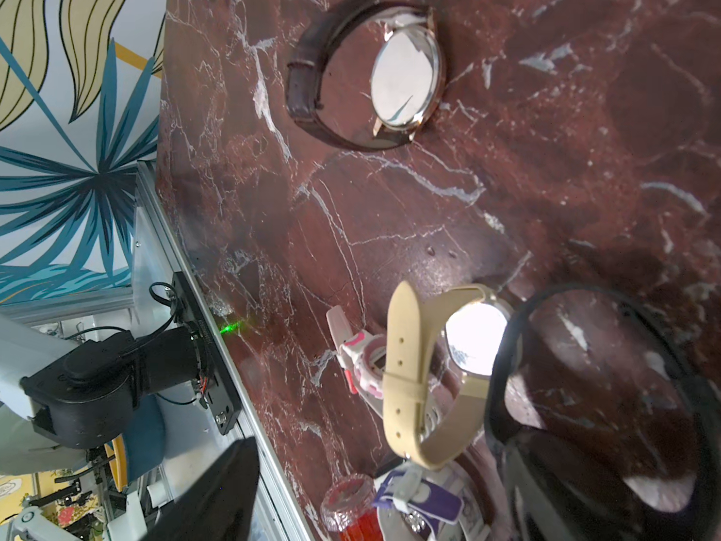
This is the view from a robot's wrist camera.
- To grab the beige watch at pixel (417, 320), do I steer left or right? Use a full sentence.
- In this image, the beige watch at pixel (417, 320) sits on the gripper's right.
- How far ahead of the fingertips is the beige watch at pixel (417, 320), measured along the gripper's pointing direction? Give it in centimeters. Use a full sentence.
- Looking down the gripper's axis, the fingertips are behind the beige watch at pixel (417, 320) by 2.5cm.
